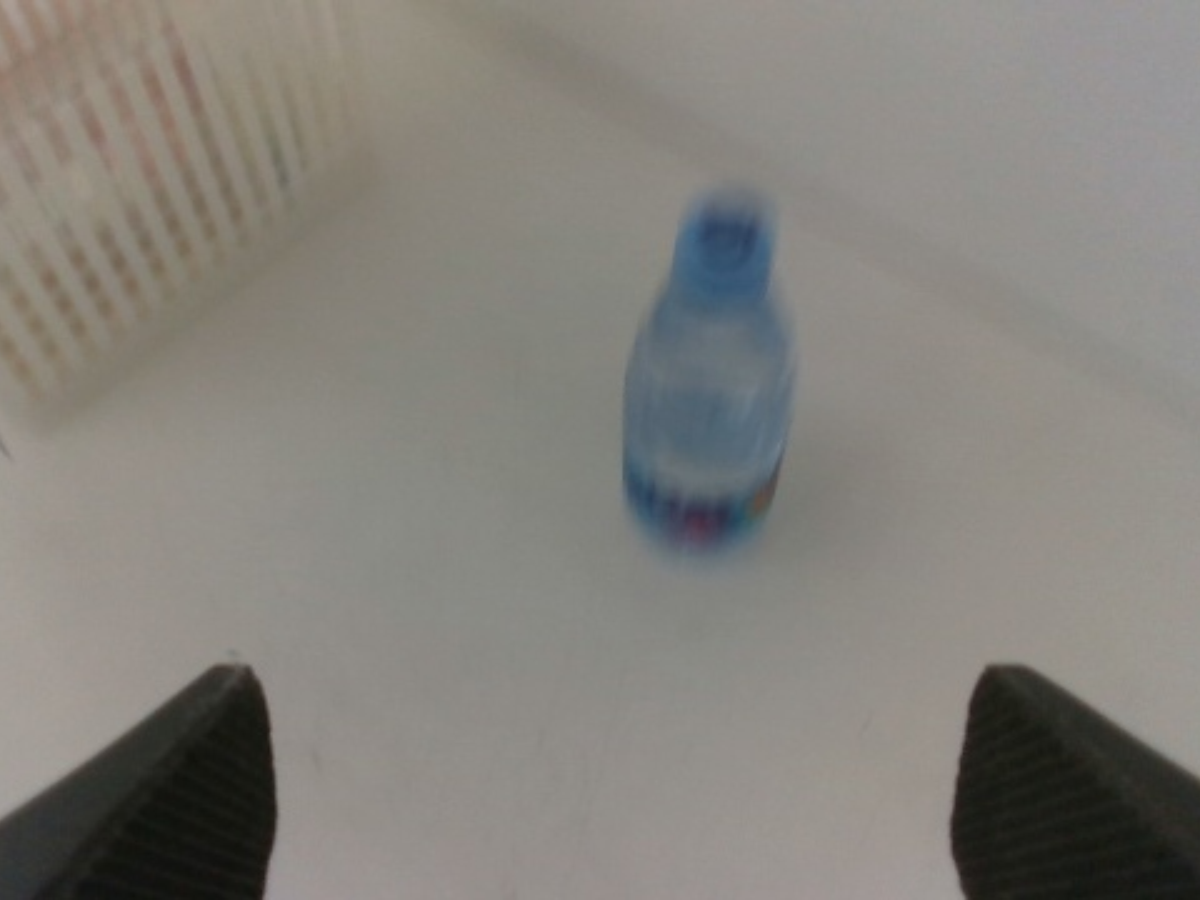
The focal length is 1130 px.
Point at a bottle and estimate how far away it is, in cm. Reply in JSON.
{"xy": [706, 403], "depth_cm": 40.0}
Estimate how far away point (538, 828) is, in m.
0.434
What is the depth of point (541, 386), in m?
0.545
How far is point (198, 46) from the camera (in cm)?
46.9
